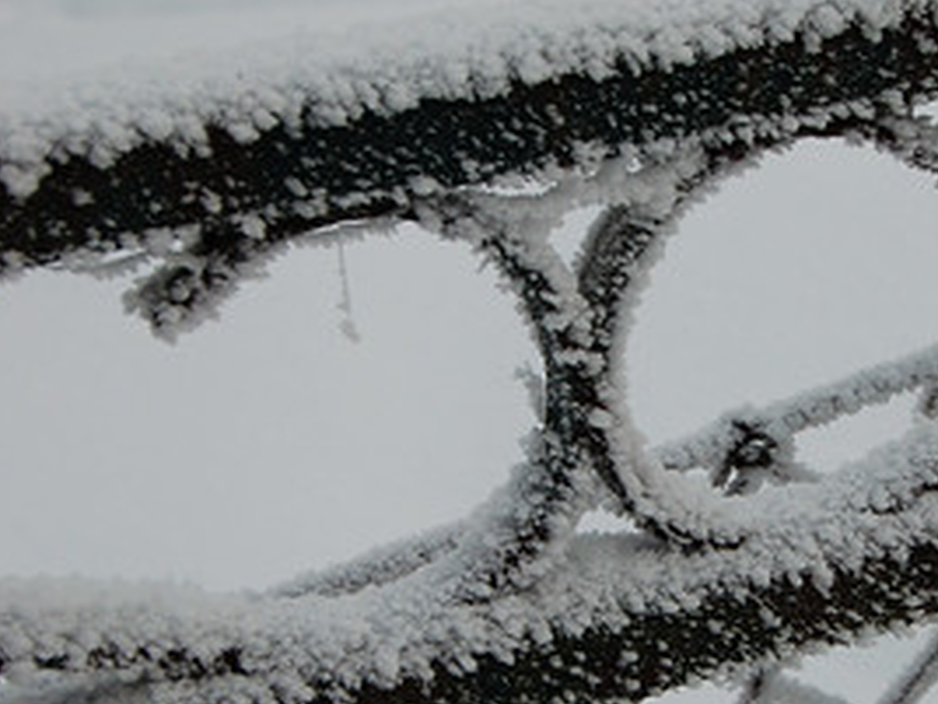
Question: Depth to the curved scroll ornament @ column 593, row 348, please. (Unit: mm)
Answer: Somewhere near 554 millimeters.

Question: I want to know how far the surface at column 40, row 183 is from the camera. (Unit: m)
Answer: I'd say 0.496 meters.

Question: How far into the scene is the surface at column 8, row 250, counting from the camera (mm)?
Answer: 498 millimeters from the camera.

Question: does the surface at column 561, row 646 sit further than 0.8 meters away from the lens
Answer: No

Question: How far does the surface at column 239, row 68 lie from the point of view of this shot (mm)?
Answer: About 512 millimeters.

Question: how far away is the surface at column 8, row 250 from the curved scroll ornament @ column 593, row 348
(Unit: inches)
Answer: I'd say 5.5 inches.

